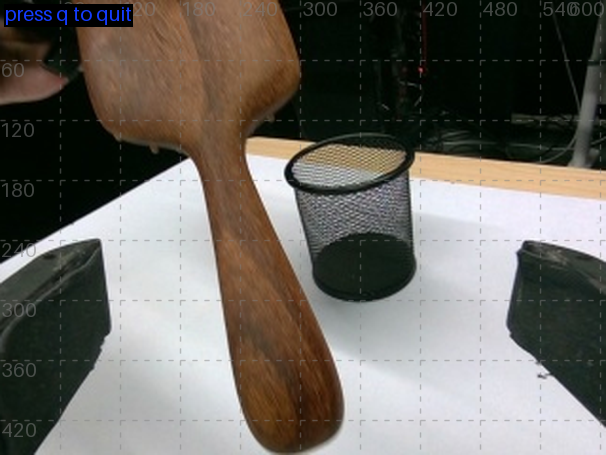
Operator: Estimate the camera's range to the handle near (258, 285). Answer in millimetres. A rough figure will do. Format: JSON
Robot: {"value_mm": 124}
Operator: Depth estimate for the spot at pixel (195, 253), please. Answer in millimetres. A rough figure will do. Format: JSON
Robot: {"value_mm": 408}
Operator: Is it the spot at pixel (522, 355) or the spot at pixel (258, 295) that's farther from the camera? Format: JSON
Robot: {"value": "spot at pixel (522, 355)"}
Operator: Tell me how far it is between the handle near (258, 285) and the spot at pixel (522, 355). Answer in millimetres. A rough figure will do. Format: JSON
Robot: {"value_mm": 197}
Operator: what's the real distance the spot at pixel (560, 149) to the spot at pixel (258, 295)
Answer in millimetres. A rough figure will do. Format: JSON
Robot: {"value_mm": 1966}
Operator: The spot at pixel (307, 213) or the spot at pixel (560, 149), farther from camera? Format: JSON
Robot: {"value": "spot at pixel (560, 149)"}
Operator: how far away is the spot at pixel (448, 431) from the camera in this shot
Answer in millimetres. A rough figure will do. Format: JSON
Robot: {"value_mm": 220}
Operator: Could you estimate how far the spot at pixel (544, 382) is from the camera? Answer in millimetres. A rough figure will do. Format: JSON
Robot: {"value_mm": 234}
